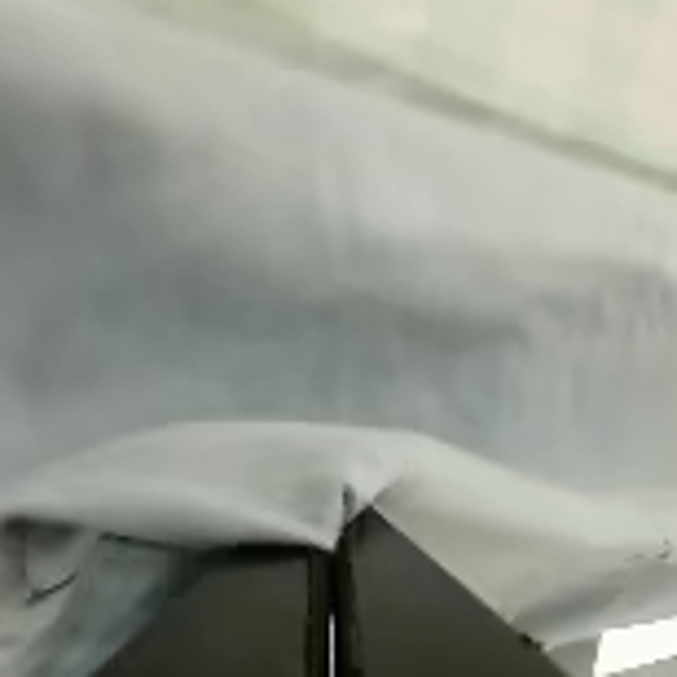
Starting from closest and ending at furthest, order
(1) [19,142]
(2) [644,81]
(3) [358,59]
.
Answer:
(1) [19,142] < (3) [358,59] < (2) [644,81]

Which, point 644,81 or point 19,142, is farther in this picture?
point 644,81

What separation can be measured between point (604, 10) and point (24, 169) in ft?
0.719

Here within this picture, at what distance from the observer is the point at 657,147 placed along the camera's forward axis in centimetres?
40.8

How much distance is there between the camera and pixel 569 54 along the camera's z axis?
35.9 cm

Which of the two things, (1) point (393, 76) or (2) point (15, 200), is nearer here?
(2) point (15, 200)

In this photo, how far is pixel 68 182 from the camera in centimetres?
24.6

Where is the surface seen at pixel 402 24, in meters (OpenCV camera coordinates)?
(0.018, -0.090, 0.306)

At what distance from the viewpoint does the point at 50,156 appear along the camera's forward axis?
0.242 m

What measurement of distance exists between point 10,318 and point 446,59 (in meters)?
0.154

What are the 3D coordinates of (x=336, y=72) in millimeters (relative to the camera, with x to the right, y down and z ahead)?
(-1, -73, 293)

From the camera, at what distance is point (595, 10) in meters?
0.364

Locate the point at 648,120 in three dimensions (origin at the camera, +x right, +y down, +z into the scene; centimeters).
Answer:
(11.7, -8.2, 40.0)

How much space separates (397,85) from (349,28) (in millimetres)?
25

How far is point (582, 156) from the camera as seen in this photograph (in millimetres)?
377

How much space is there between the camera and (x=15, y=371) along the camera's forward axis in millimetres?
248

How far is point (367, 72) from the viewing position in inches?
11.83

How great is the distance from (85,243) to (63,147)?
0.94 inches

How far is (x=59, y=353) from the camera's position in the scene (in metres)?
0.255

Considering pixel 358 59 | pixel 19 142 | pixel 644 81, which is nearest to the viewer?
pixel 19 142

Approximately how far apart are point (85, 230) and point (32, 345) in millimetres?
30

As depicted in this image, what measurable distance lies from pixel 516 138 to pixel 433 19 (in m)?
0.055

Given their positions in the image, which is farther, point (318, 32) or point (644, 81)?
point (644, 81)
